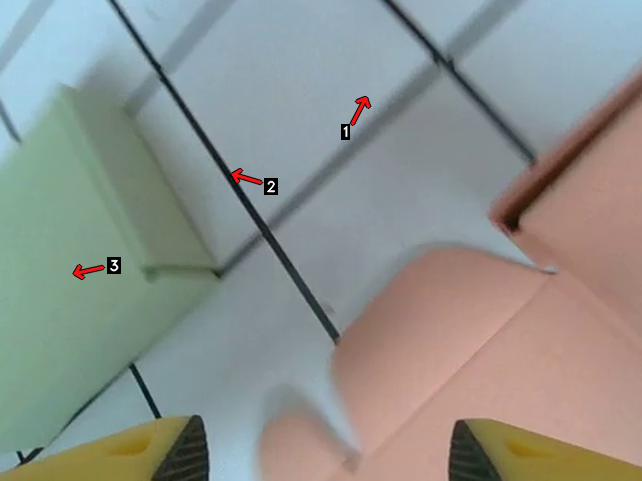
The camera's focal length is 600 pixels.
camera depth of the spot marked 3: 10 in
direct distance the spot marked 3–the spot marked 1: 6 in
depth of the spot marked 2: 10 in
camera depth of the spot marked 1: 9 in
